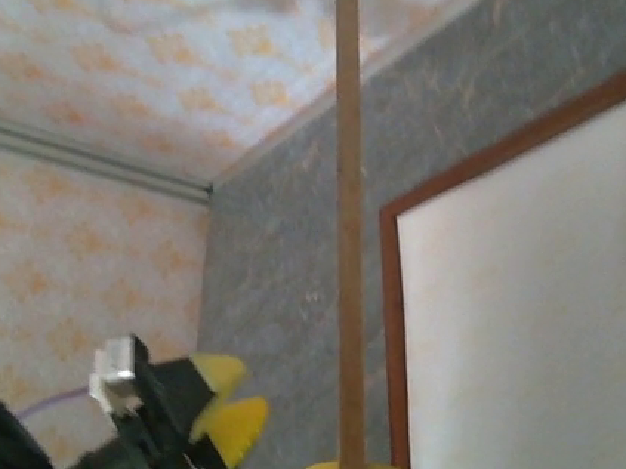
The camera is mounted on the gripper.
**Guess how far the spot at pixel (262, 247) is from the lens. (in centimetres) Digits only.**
72.0

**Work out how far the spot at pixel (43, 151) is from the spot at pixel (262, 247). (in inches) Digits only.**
13.8

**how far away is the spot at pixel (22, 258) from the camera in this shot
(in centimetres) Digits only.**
79.9

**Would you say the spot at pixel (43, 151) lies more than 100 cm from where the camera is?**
no

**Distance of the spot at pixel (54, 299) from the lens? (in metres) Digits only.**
0.805

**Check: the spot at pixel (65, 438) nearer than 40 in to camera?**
yes

